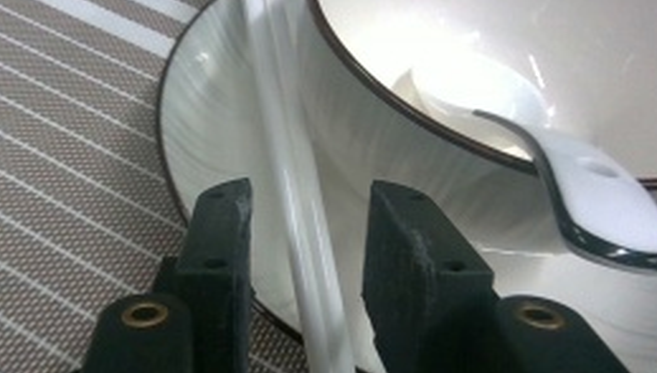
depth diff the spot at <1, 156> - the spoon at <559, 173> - 8 cm.
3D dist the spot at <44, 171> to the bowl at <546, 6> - 17 cm.
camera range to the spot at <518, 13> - 19 cm.
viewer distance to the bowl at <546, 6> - 18 cm.
